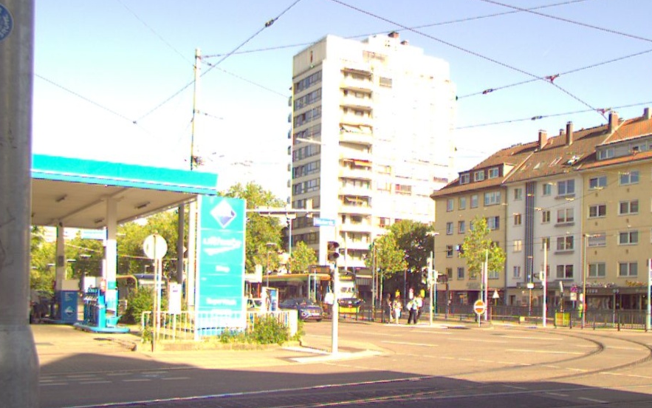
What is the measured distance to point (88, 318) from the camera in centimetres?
2610

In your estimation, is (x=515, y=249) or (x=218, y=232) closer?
(x=218, y=232)

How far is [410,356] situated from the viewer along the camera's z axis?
1649 centimetres

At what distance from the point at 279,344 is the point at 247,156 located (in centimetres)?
1453

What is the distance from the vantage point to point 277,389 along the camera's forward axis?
9.92m

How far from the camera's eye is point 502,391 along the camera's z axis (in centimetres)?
1007

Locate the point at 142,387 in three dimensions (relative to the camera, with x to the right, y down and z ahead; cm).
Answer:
(-263, 251, 1015)

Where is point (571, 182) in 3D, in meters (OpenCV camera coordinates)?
(24.79, -1.97, 74.36)

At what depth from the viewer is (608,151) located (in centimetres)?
7129

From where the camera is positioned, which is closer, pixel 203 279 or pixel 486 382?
pixel 486 382

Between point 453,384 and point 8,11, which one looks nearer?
point 8,11

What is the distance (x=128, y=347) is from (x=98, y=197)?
36.8 feet

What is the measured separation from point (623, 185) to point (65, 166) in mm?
59105

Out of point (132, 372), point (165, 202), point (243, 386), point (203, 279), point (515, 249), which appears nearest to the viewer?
point (243, 386)

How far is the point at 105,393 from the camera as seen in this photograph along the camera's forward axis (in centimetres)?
941

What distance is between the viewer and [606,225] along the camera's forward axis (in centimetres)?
7028

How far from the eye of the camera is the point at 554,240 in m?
76.6

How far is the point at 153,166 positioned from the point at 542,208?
61.1m

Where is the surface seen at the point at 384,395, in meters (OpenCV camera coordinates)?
(0.78, 2.49, 9.65)

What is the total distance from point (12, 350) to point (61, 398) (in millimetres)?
7716

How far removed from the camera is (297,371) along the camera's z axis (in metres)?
12.7

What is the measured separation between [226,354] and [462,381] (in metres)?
6.71

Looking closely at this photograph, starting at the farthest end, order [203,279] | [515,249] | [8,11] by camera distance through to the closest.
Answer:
[515,249]
[203,279]
[8,11]
